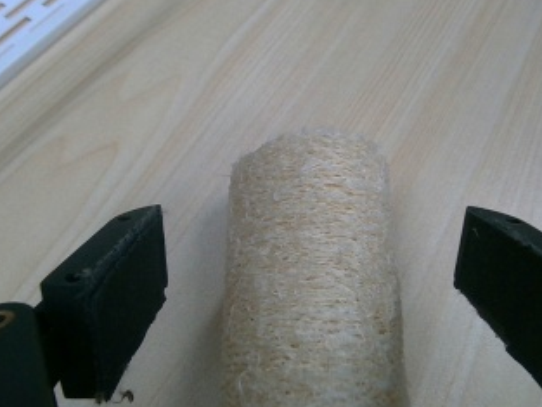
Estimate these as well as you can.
true distance the rough tan loofah roll near (310, 272) to the spot at pixel (96, 129) - 12 cm.
camera depth of the spot at pixel (109, 281) - 7 cm.
depth at the spot at pixel (310, 276) - 9 cm.
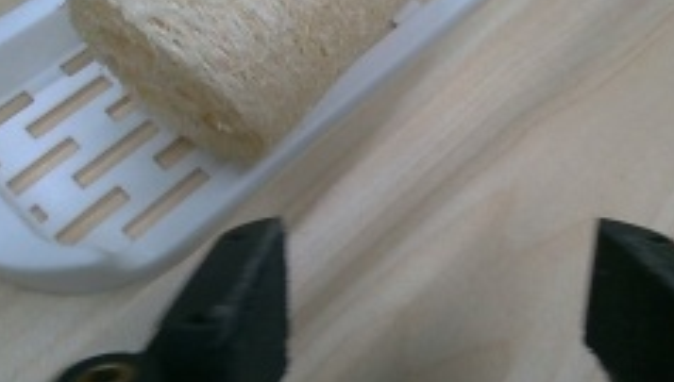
true distance the spot at pixel (219, 188) to the loofah near (267, 7) - 4 cm.
camera depth of the loofah near (267, 7) - 12 cm.
depth at the spot at pixel (618, 278) - 9 cm.
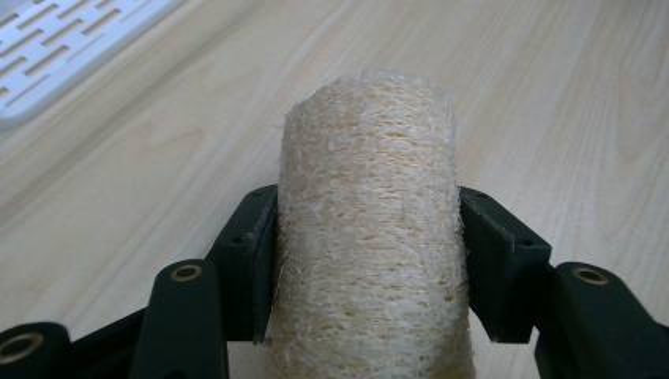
true distance the pale loofah roll near (371, 228) to the spot at pixel (101, 251) - 12 cm.
camera depth of the pale loofah roll near (371, 228) - 6 cm.
depth at the spot at pixel (557, 297) - 6 cm.
